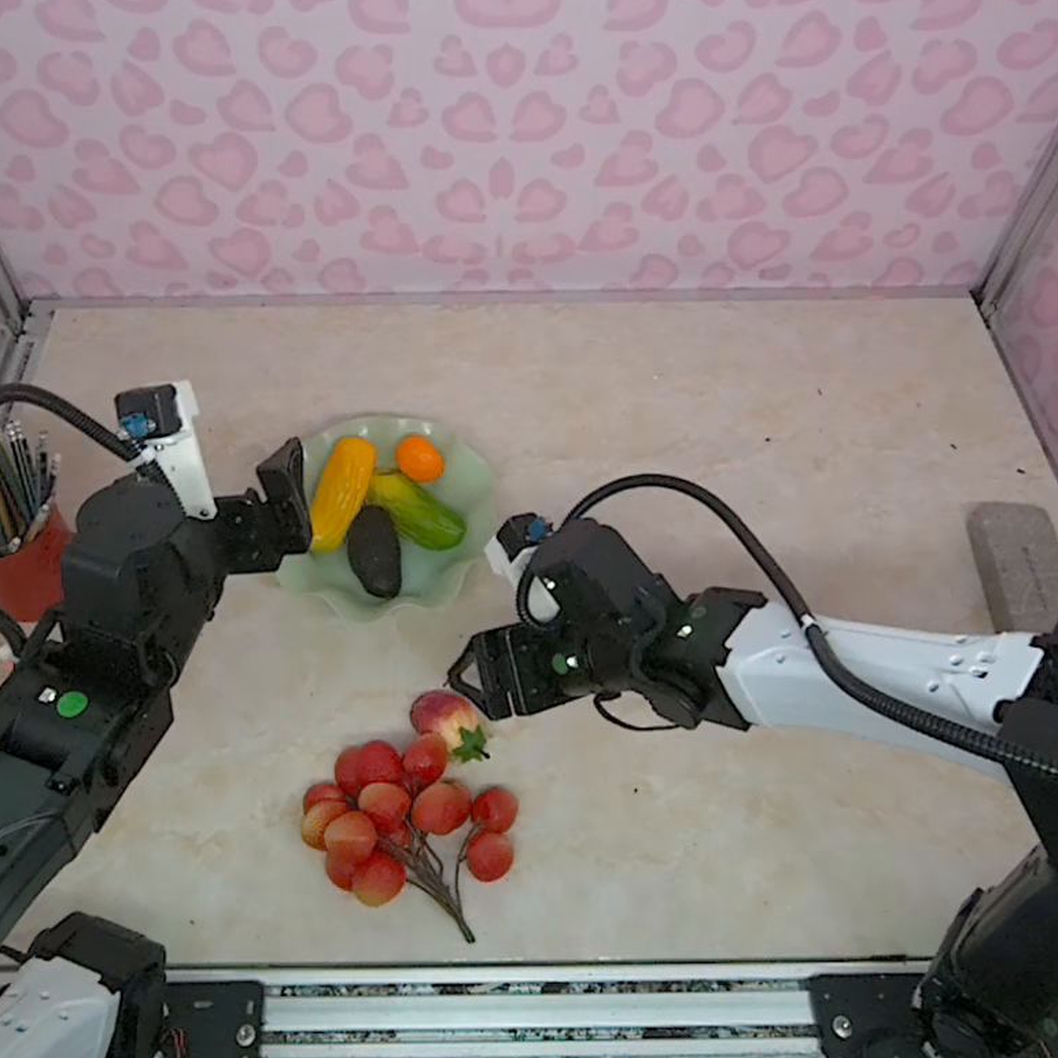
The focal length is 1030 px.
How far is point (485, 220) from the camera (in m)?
1.18
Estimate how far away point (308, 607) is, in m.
0.97
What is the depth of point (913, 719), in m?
0.53
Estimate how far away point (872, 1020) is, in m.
0.75
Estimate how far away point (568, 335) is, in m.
1.21
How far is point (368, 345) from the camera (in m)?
1.19
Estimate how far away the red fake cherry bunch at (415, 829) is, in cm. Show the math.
Actual span: about 16.4 cm
Edges: (324, 781), (506, 877)
Apparent span = sqrt((506 - 324)^2 + (877 - 781)^2) = 206 px
Distance = focal length * actual span / apparent span = 1030 * 16.4 / 206 = 82.0 cm
